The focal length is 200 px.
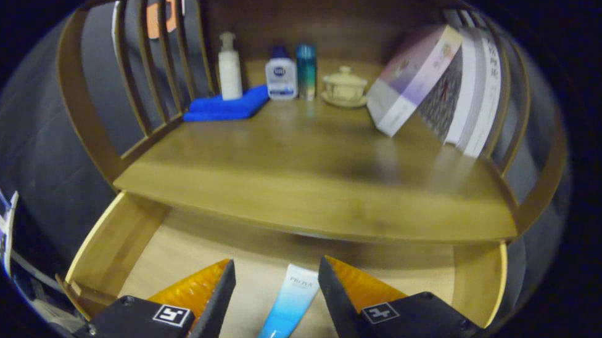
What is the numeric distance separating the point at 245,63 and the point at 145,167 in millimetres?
317

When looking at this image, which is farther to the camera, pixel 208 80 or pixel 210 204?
pixel 208 80

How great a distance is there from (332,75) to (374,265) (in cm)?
33.6

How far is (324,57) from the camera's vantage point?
33.8 cm

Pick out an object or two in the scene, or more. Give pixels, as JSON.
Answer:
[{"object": "tube", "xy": [288, 305]}]

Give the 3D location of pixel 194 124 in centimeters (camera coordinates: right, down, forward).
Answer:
(-17.7, -9.2, 29.6)

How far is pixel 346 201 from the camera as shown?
0.513 ft

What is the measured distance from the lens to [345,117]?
0.294 m

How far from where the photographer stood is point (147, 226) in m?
0.215

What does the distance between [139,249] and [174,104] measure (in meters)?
0.291

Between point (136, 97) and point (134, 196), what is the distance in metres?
0.167

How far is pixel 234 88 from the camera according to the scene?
354 millimetres

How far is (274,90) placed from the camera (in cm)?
34.4

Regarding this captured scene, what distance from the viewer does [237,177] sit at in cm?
18.2

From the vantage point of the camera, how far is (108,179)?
0.165 m

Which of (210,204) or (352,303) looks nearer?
(352,303)

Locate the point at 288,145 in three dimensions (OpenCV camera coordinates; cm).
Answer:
(-1.3, -3.1, 22.6)

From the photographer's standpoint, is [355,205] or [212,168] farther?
[212,168]
